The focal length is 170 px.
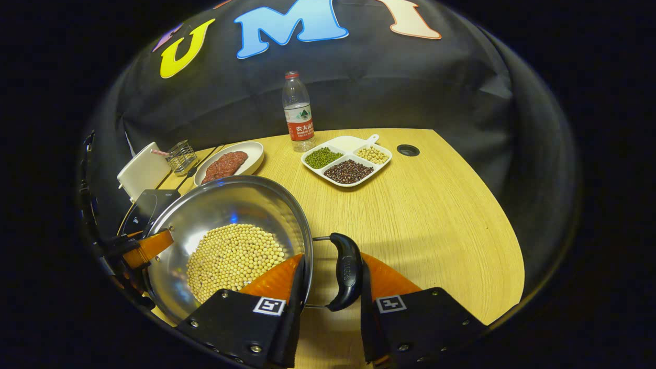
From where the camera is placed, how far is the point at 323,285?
6.30 inches

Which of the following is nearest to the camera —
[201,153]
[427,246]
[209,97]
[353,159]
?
[427,246]

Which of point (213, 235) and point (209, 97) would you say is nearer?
point (213, 235)

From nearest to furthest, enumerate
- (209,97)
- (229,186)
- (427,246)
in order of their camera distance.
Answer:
(427,246) → (229,186) → (209,97)

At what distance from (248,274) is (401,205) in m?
0.240

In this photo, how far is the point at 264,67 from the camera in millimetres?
357

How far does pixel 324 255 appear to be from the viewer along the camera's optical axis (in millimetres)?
194

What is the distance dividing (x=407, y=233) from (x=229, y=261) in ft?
0.799

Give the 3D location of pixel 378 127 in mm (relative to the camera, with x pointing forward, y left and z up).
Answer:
(473, -153, 198)

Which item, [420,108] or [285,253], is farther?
[420,108]

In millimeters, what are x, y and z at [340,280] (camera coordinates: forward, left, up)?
(99, -9, -75)

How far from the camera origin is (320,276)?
170 millimetres

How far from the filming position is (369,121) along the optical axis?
18.20 inches

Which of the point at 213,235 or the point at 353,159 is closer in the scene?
the point at 213,235

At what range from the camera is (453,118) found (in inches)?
15.53

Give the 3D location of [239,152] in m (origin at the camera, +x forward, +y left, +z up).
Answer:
(0.410, 0.242, 0.100)

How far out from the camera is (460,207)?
21.4 centimetres

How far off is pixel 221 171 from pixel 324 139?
287 mm

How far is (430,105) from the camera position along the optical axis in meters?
0.390

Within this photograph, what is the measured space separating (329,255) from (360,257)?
0.086 meters

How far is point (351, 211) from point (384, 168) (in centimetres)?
13.3

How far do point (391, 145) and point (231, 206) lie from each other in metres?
0.370

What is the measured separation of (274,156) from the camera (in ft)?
1.354
